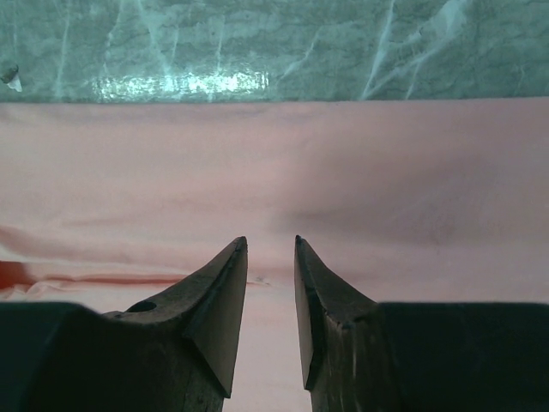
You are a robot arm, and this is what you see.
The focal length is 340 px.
1. Which is at less depth: the spot at pixel (260, 170) or the spot at pixel (46, 221)?
[A] the spot at pixel (46, 221)
[B] the spot at pixel (260, 170)
[B] the spot at pixel (260, 170)
2. Could you tell me how far apart the spot at pixel (199, 250) and the spot at pixel (325, 247) really are?
[A] 8 cm
[B] 4 cm
[C] 2 cm
[A] 8 cm
3. Let me know the depth of the spot at pixel (325, 247).
[A] 20 cm
[B] 14 cm
[C] 28 cm
[A] 20 cm
4. Estimate how far the spot at pixel (27, 196) lies from the spot at pixel (46, 221) in the physical scene. [cm] Roughly is fine.
2 cm
5. How far does the camera sit from the spot at pixel (199, 250)?
[A] 95 cm
[B] 21 cm
[C] 44 cm
[B] 21 cm
6. Can you tell how far the spot at pixel (40, 63) is from the camera?
[A] 4 cm
[B] 9 cm
[C] 19 cm
[C] 19 cm
